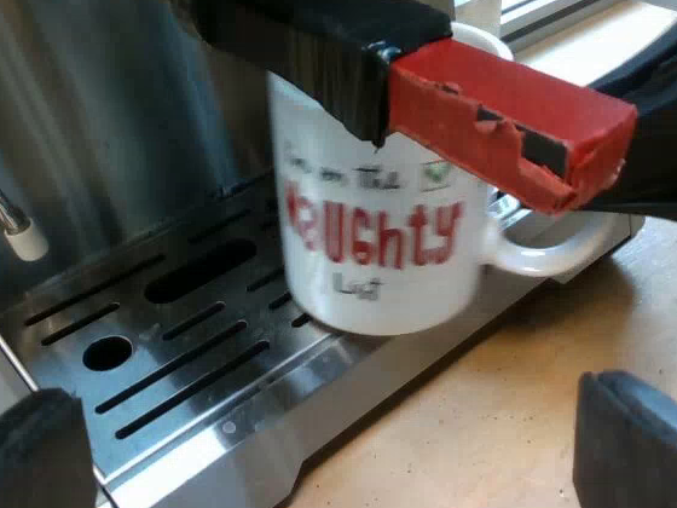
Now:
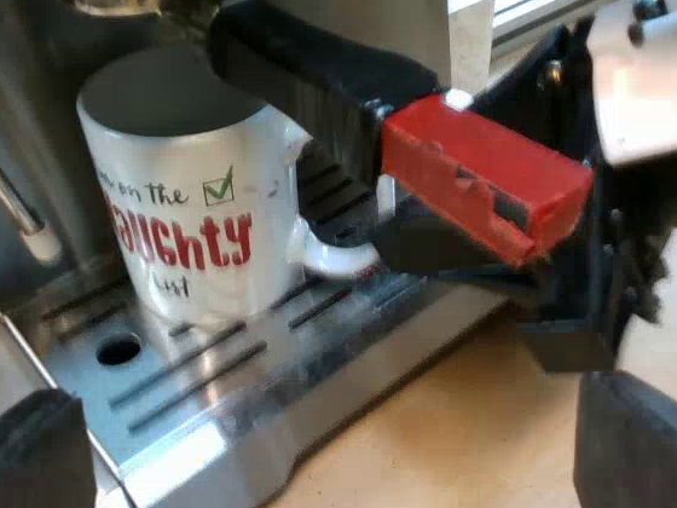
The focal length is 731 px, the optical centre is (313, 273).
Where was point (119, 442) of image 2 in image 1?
[106, 450]
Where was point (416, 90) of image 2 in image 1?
[427, 30]
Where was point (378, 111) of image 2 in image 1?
[383, 54]
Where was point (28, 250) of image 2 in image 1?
[12, 251]
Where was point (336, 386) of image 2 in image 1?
[344, 388]
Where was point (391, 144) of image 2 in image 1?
[398, 91]
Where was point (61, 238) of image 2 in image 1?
[50, 238]
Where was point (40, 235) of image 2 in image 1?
[26, 234]
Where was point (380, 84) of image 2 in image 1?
[385, 26]
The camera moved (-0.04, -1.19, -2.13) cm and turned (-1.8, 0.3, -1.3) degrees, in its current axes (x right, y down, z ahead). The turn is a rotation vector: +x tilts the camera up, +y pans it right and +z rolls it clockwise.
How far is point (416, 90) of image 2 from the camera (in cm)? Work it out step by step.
Same point in image 1: (427, 30)
Lens distortion: small
Corrected for the turn = (427, 30) rotated by (1.8, -0.3, 1.3) degrees = (430, 7)
Shift in y = 7 - 90 = -83 px
Pixels from centre = 7 - 273 = -266 px
Depth = (focal length × move down - pixels from centre × move ahead) / shift = (731 × (-1.19) - (-266) × (-2.13)) / (-83) = (-869.89 - 566.58) / (-83) = -1436.47 / (-83) = 17.3 cm
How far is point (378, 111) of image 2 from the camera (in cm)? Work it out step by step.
Same point in image 1: (383, 54)
Lens distortion: small
Corrected for the turn = (383, 54) rotated by (1.8, -0.3, 1.3) degrees = (385, 30)
Shift in y = 30 - 111 = -81 px
Pixels from centre = 30 - 273 = -243 px
Depth = (focal length × move down - pixels from centre × move ahead) / shift = (731 × (-1.19) - (-243) × (-2.13)) / (-81) = (-869.89 - 517.59) / (-81) = -1387.48 / (-81) = 17.1 cm
